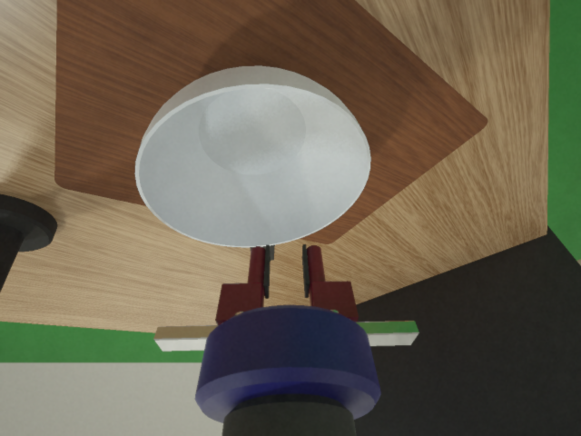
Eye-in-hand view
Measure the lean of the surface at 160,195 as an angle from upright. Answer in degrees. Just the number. 11
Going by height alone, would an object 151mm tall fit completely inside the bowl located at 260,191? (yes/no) no
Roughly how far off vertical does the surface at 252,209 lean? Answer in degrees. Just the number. 34
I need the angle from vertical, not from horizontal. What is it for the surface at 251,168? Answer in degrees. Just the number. 90
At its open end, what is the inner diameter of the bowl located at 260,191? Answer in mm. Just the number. 179
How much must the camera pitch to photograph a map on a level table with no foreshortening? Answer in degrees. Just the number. 56
